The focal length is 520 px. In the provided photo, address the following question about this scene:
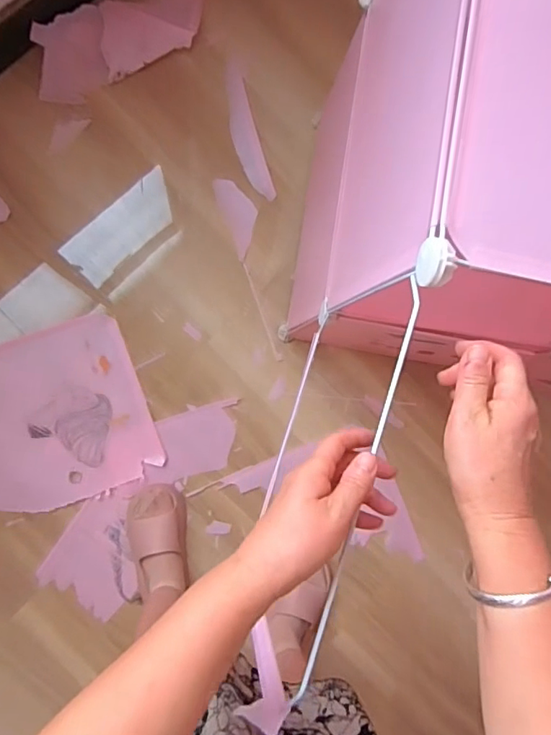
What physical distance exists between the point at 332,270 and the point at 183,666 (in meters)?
0.54

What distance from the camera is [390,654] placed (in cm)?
108.6

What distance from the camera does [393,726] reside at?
3.461 feet

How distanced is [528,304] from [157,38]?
2.983 ft

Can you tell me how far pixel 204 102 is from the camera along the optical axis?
1093 millimetres

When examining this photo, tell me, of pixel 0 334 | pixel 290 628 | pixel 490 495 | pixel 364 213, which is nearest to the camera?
pixel 490 495

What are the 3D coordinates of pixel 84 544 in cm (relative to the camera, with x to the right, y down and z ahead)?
(-38.2, 35.4, 103.3)

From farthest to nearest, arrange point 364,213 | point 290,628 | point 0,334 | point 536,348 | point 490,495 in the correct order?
point 0,334 > point 290,628 > point 536,348 > point 364,213 > point 490,495

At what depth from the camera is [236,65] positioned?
110.1 centimetres

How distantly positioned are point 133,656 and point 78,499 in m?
0.80

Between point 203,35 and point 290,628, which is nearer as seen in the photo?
point 290,628

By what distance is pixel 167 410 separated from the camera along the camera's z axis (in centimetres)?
104.9

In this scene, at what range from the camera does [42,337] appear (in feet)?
3.44

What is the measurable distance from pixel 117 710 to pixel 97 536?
2.660ft

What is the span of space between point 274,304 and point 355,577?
618 millimetres

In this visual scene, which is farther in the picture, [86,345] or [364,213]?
[86,345]

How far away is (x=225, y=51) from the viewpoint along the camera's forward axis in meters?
1.10

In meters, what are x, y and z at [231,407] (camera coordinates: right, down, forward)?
(-0.091, 0.083, 1.066)

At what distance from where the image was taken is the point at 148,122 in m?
1.08

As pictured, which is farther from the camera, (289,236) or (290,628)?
(289,236)

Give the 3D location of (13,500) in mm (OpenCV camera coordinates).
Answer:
(-517, 262, 1019)

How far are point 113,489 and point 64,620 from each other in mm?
270

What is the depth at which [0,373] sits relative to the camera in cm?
102.6
